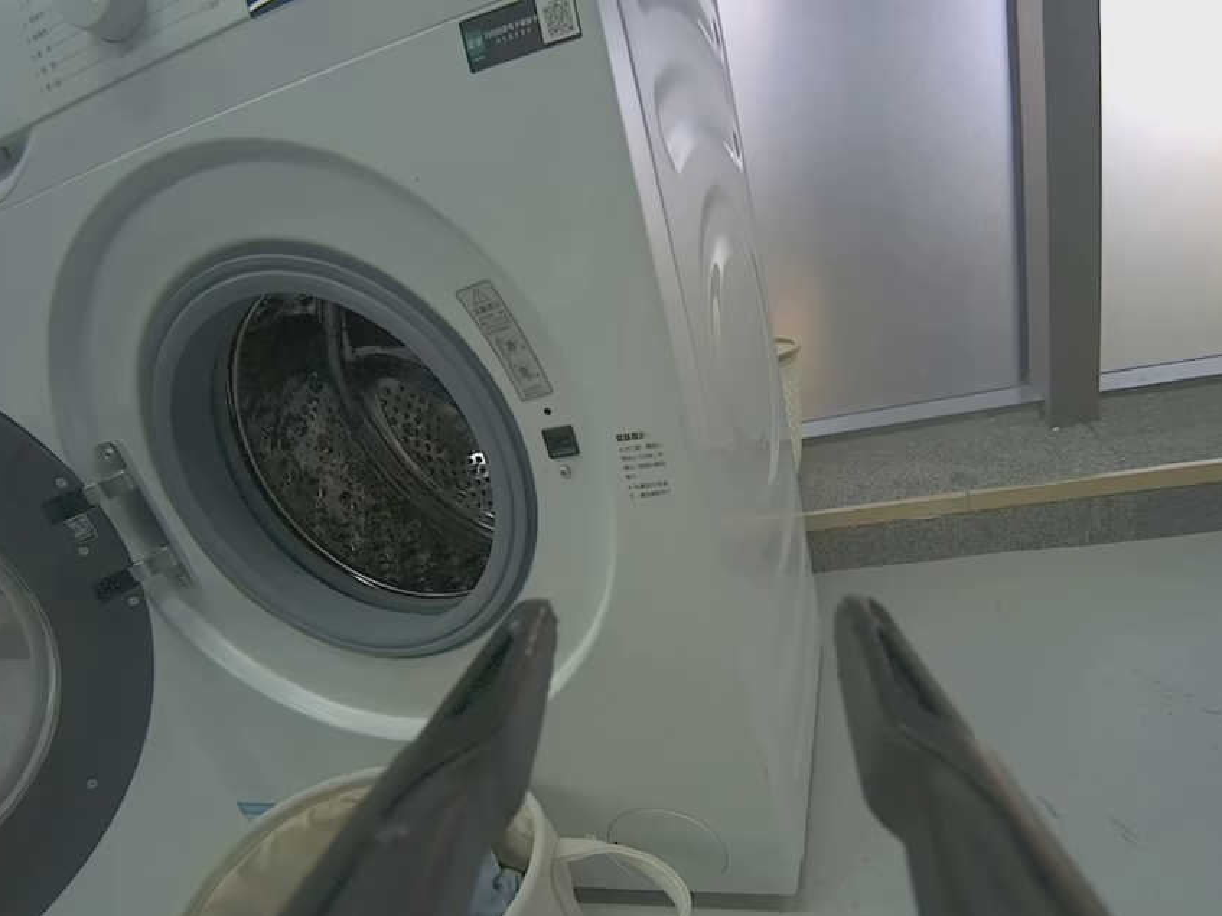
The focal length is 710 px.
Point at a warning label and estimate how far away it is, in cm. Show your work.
Pixel: (476, 297)
Edge pixels: (472, 286), (541, 396)
Size in the image = √((541 − 472)² + (396 − 286)²) = 130 px
Actual size ≈ 7.8 cm
Depth = focal length × actual size ÷ size in the image = 710 × 7.8 ÷ 130 = 42.6 cm
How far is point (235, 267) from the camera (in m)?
0.463
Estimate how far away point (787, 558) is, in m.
0.719
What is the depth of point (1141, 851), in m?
0.582
